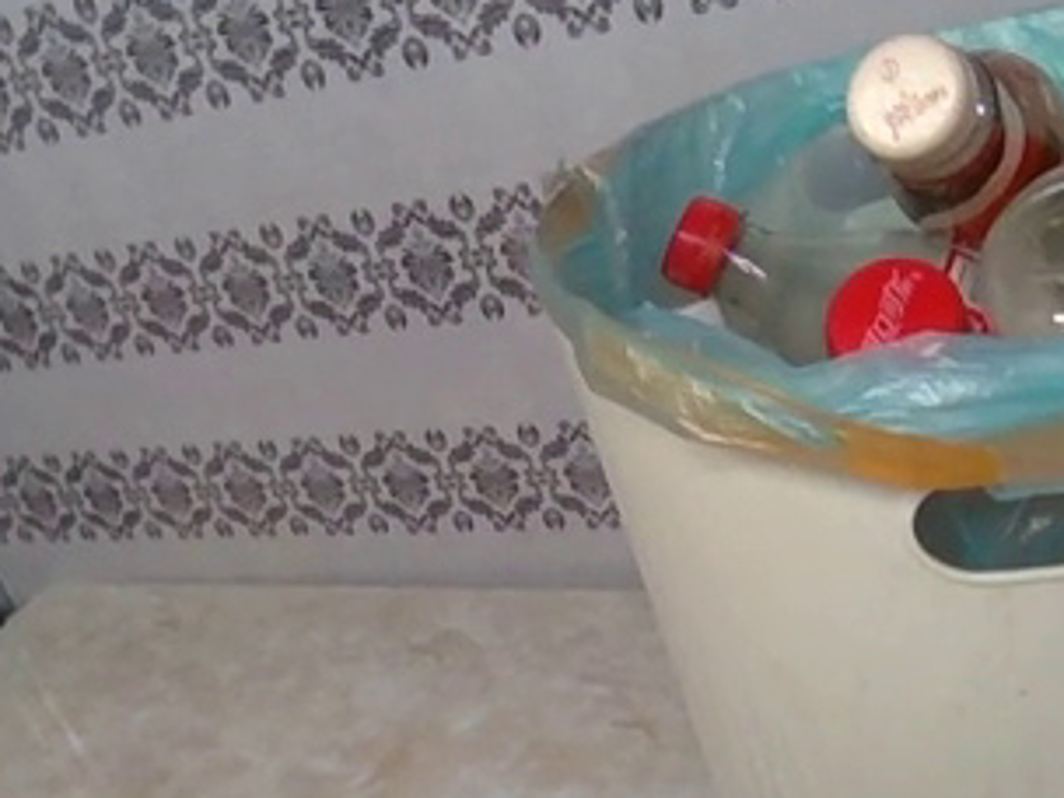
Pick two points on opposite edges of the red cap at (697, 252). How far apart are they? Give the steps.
Physical size ≈ 3.0 cm
Edges: (682, 283), (723, 202)
Size in pixels = sqrt((723 - 682)^2 + (283 - 202)^2) = 91 px
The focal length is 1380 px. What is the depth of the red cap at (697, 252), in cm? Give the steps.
Depth = focal length * physical size / size in pixels = 1380 * 3.0 / 91 = 45.5 cm
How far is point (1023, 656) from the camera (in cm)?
32.3
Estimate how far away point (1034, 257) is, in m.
0.353
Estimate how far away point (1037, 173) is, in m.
0.383
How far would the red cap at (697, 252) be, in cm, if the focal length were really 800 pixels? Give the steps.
Depth = focal length * physical size / size in pixels = 800 * 3.0 / 91 = 26.4 cm
